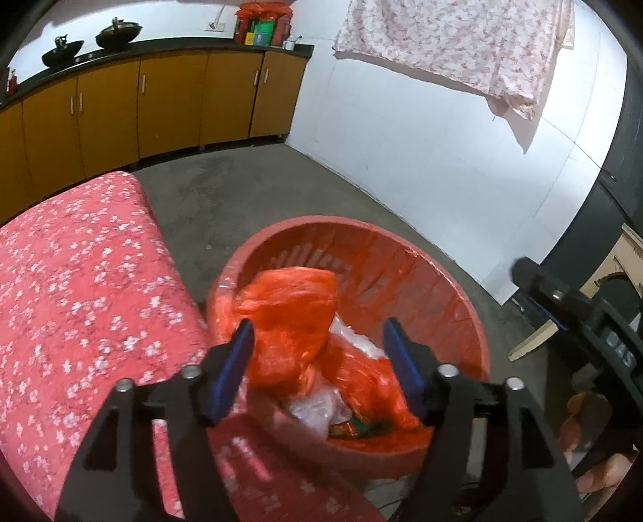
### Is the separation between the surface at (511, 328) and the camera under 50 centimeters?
No

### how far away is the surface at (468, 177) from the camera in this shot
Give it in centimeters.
101.5 centimeters or so.

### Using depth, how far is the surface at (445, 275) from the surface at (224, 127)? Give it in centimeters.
Looks like 165.8 centimeters.

